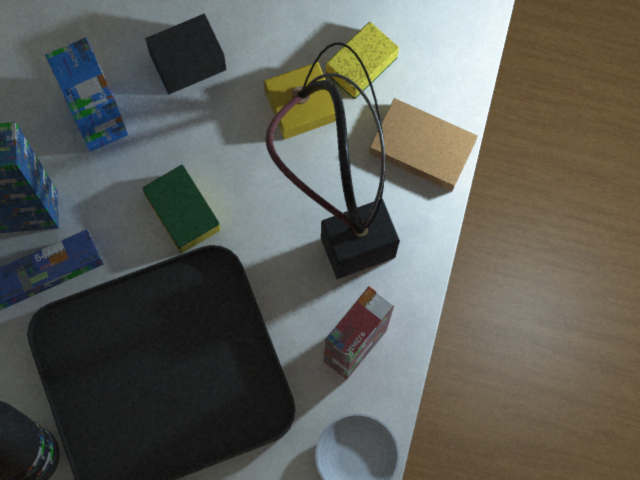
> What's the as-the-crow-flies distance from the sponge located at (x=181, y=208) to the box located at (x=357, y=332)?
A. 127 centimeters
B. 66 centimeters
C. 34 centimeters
C
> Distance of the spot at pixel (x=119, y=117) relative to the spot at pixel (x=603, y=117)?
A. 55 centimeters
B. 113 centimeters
B
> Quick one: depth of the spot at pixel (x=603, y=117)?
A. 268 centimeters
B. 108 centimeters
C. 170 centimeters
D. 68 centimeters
A
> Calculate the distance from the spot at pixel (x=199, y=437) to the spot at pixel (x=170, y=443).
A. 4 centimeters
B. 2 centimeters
A
